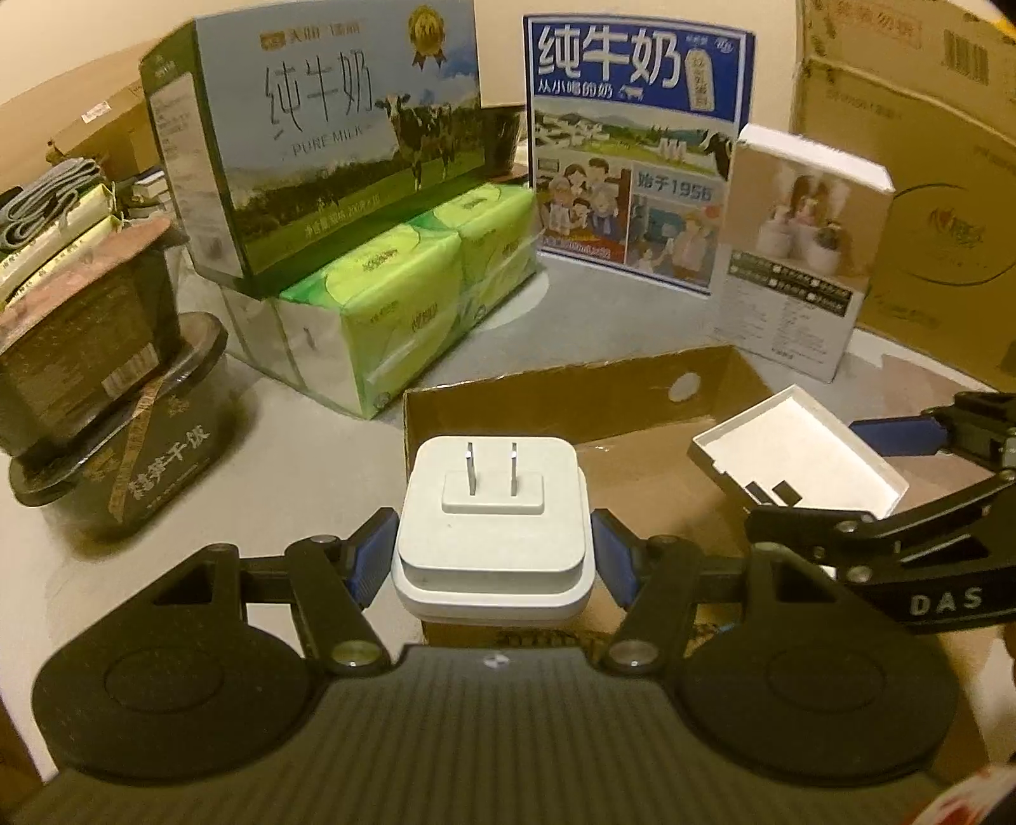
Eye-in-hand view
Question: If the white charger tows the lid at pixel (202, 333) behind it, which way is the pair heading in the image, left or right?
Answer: right

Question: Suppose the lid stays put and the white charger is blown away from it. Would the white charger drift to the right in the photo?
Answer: yes

